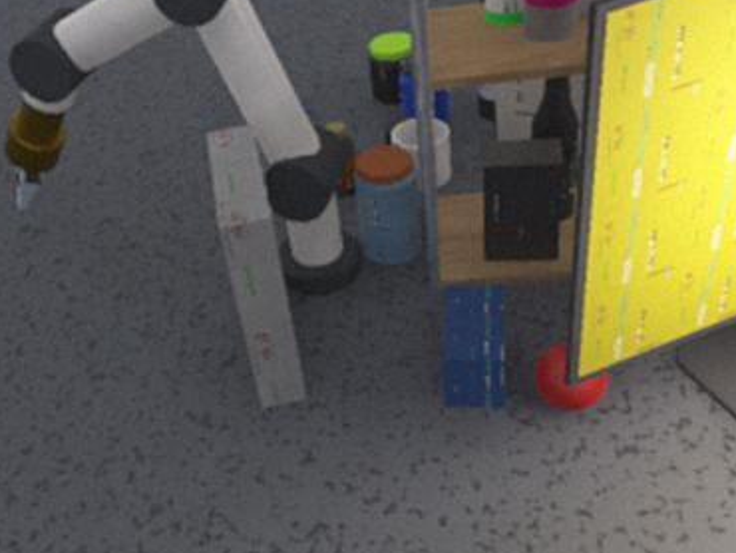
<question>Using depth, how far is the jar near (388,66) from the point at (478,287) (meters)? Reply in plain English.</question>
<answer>In the real scene, the jar near (388,66) and the point at (478,287) are separated by 0.60 metres, point to point.</answer>
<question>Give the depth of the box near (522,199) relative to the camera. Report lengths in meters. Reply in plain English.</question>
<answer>From the viewpoint of this photo, the box near (522,199) is 1.12 metres away.</answer>
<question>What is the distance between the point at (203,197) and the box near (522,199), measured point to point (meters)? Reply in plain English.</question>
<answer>The real-world distance between the point at (203,197) and the box near (522,199) is approximately 0.53 metres.</answer>
